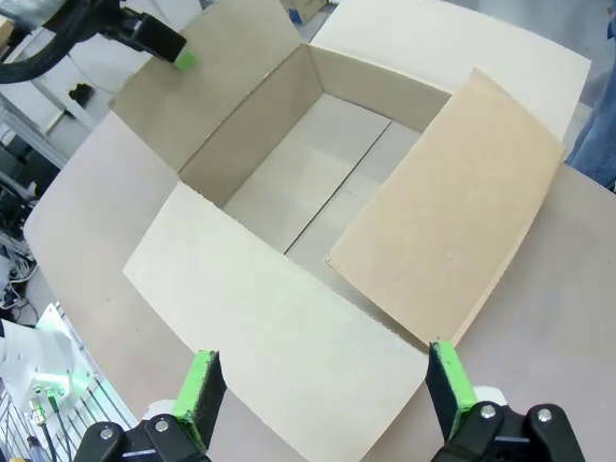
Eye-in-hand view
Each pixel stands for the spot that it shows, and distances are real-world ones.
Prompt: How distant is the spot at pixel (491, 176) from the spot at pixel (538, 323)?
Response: about 17 centimeters

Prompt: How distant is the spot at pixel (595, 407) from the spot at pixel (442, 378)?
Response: about 30 centimeters

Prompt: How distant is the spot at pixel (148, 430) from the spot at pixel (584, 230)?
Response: about 43 centimeters

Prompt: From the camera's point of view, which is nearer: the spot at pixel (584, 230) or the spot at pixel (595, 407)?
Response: the spot at pixel (595, 407)

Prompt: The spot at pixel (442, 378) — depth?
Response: about 12 centimeters

